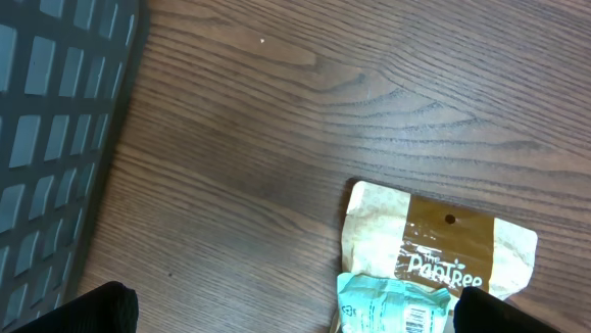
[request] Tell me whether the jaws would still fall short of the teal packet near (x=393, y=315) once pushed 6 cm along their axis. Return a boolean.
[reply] True
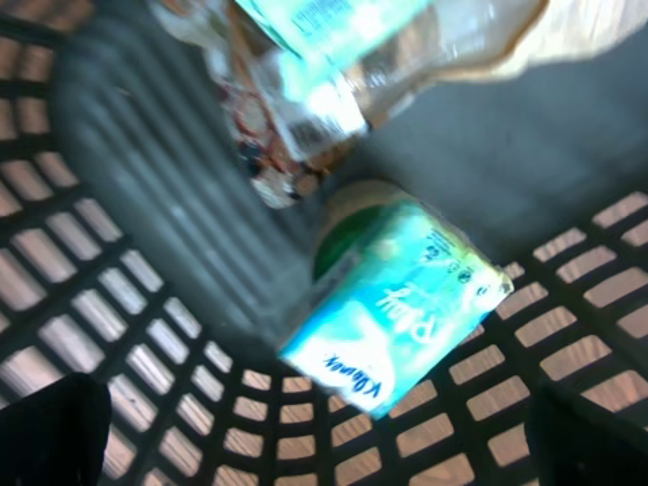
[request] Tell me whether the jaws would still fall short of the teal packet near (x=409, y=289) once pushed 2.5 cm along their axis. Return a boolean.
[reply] True
